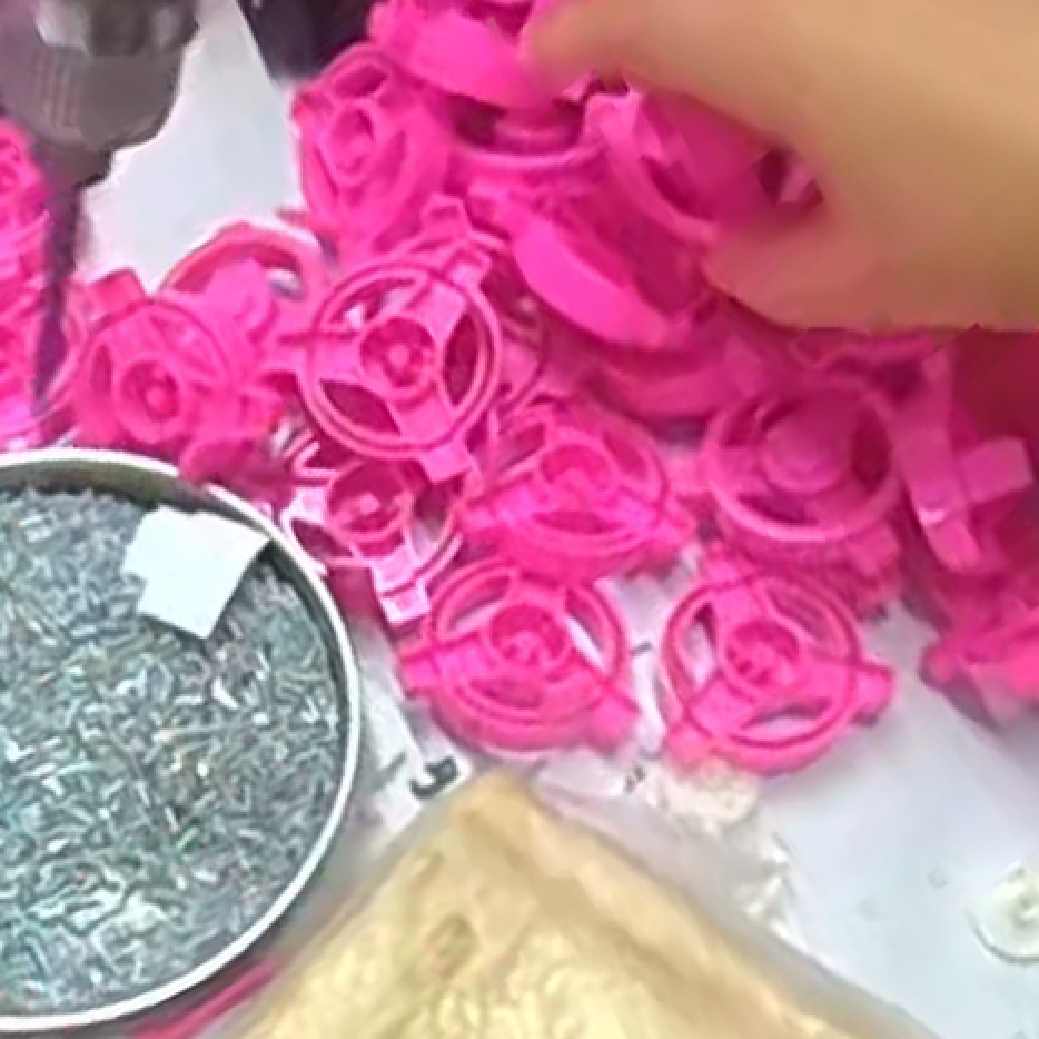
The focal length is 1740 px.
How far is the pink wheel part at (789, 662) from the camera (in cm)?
41.1
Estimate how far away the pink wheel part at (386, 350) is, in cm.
41.4
